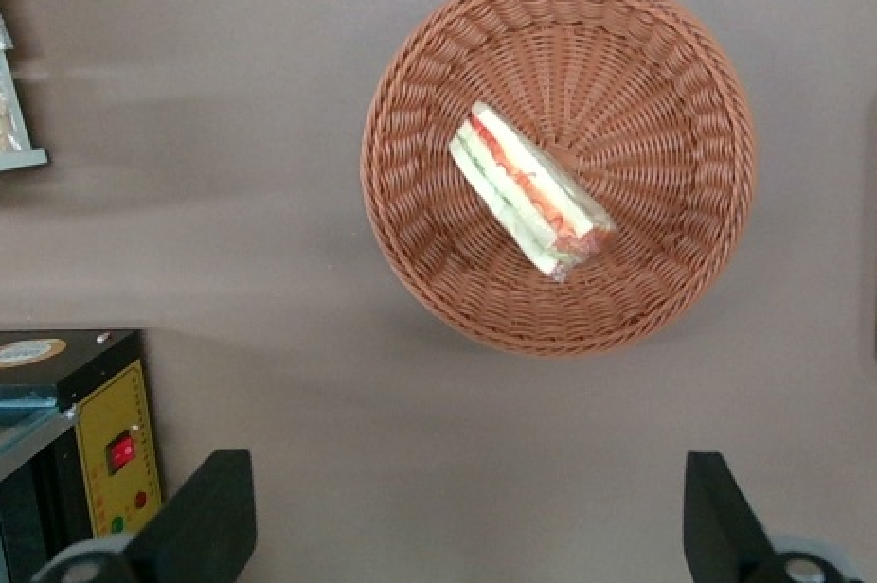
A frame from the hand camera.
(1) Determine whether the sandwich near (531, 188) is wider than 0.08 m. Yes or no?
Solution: No
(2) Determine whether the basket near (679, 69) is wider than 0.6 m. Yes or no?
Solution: No
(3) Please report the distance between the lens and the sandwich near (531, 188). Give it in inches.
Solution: Approx. 20.0 in
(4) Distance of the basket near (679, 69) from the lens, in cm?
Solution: Approx. 55.1 cm
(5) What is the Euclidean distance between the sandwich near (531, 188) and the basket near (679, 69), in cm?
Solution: Approx. 15.1 cm
